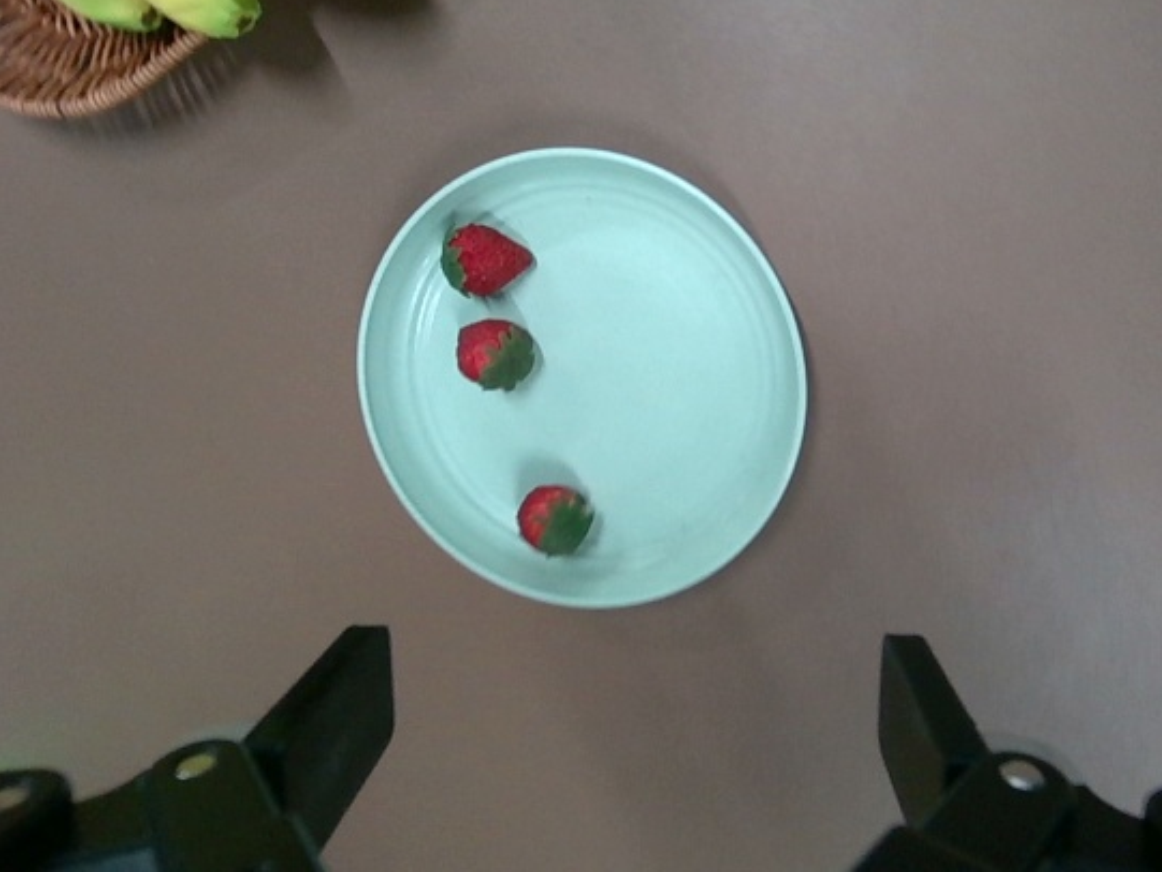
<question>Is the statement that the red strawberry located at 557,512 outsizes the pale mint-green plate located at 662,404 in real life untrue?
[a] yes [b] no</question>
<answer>[a]</answer>
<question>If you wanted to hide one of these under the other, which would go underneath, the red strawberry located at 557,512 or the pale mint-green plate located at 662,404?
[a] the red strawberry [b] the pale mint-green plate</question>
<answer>[a]</answer>
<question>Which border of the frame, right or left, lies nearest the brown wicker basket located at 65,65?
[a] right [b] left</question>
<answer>[b]</answer>
